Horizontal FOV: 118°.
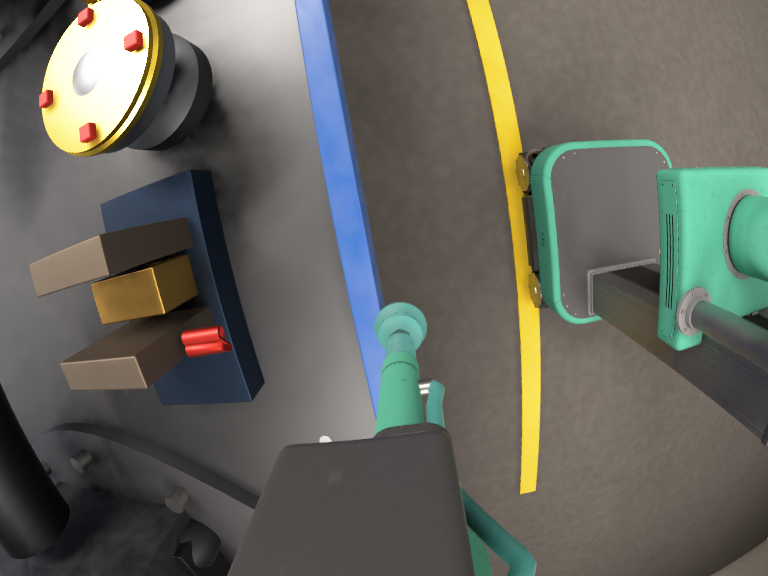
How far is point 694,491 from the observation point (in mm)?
1558

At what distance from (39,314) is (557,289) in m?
1.247

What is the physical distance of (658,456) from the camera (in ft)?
4.836

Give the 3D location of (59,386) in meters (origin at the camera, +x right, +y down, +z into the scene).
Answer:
(-0.627, 0.190, 0.509)

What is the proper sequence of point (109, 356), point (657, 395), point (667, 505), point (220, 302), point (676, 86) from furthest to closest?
point (667, 505)
point (657, 395)
point (676, 86)
point (220, 302)
point (109, 356)

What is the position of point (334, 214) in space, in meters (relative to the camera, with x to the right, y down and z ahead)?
(-0.048, -0.072, 0.356)

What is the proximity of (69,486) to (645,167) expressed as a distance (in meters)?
1.747

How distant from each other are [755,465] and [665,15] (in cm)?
295.4

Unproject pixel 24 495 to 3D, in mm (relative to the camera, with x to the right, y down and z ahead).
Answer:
(-562, 324, 318)

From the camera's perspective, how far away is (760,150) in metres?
1.034

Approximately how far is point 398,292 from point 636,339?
0.795 metres

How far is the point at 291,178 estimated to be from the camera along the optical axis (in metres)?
0.397

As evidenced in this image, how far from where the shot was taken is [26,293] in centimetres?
46.1

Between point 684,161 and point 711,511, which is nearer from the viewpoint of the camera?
point 684,161

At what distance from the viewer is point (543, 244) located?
1.019 meters

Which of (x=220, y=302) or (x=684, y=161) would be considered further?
(x=684, y=161)

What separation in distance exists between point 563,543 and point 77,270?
2.467 m

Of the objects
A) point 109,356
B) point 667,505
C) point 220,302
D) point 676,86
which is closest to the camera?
point 109,356

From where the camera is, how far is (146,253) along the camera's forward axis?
288 millimetres

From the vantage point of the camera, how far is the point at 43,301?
1.516ft

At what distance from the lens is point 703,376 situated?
511 mm

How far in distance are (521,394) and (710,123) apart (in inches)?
57.24

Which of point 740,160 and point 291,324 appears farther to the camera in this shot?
point 740,160
